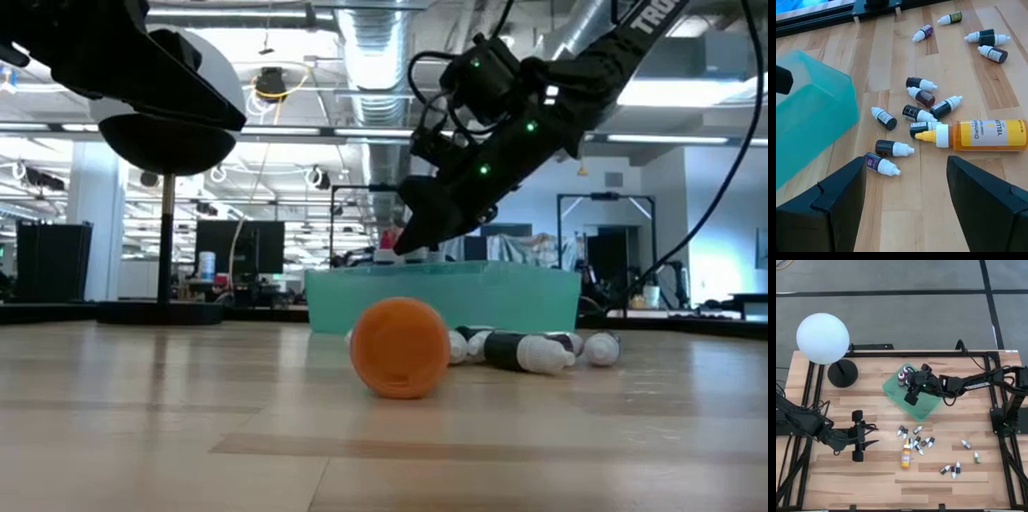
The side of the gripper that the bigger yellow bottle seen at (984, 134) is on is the right.
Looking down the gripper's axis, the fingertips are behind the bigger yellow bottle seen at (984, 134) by 128 mm.
